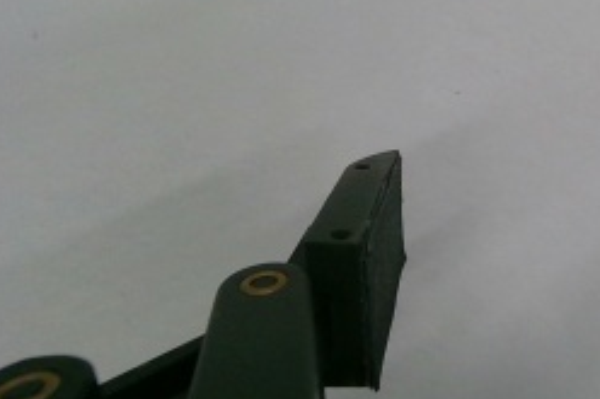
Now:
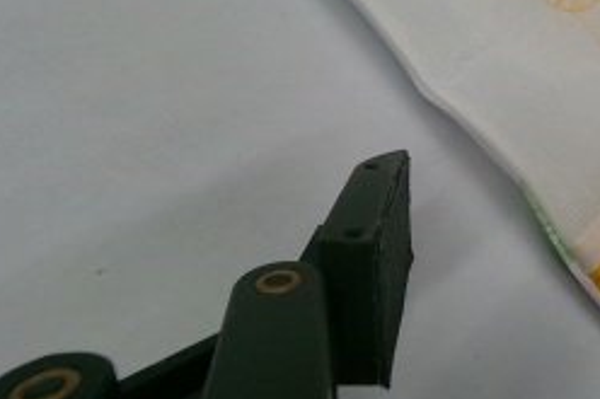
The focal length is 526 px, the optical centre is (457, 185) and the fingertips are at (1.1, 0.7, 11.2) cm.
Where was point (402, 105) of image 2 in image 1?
out of view
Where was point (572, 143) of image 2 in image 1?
out of view
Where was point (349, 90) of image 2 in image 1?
[597, 2]
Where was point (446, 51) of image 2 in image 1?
out of view
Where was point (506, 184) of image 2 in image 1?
out of view
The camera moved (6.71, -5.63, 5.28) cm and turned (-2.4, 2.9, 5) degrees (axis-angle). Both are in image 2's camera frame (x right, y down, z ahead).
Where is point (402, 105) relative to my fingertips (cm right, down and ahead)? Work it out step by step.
Same point in image 1: out of view, so can't triangulate
Depth by eye ~ 14.3 cm
Right of the camera = (x - centre x) * depth / focal length = (402 - 457) * 14.3 / 526 = -1.5 cm
Down from the camera = (y - centre y) * depth / focal length = (105 - 185) * 14.3 / 526 = -2.2 cm
Offset = (right, down, depth) - fingertips = (-1.5, -2.2, 14.3) - (1.1, 0.7, 11.2) = (-2.6, -2.9, 3.1) cm
Between the fingers? no
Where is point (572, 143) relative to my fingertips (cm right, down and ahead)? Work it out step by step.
Same point in image 1: out of view, so can't triangulate
Depth by eye ~ 15.2 cm
Right of the camera = (x - centre x) * depth / focal length = (572 - 457) * 15.2 / 526 = 3.3 cm
Down from the camera = (y - centre y) * depth / focal length = (143 - 185) * 15.2 / 526 = -1.2 cm
Offset = (right, down, depth) - fingertips = (3.3, -1.2, 15.2) - (1.1, 0.7, 11.2) = (2.2, -1.9, 4.0) cm
Between the fingers? no
